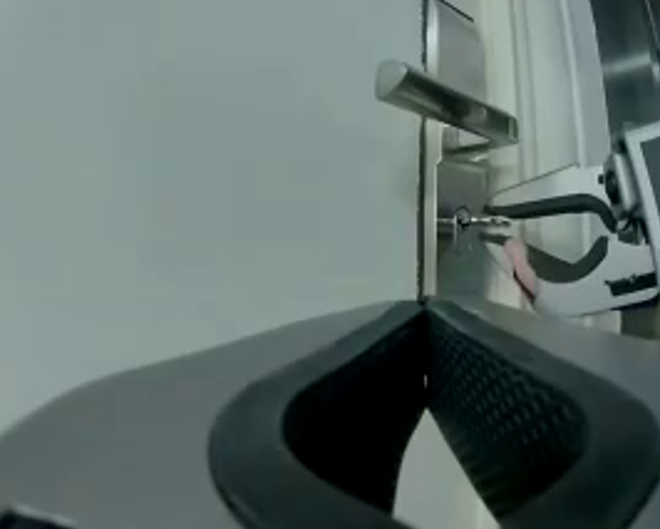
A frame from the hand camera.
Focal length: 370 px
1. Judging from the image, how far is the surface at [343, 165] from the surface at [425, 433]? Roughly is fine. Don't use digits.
two hundred millimetres
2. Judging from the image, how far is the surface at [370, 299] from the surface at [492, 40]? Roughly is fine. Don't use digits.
two hundred sixty millimetres
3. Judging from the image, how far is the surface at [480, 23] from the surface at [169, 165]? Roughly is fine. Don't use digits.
three hundred two millimetres
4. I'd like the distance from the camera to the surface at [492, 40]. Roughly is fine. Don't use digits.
two hundred eighty-four millimetres
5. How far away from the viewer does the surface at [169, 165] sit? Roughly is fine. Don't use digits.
one hundred seventy-six millimetres
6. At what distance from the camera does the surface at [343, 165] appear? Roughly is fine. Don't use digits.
two hundred twenty-eight millimetres
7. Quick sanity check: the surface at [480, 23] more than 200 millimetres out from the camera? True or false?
true
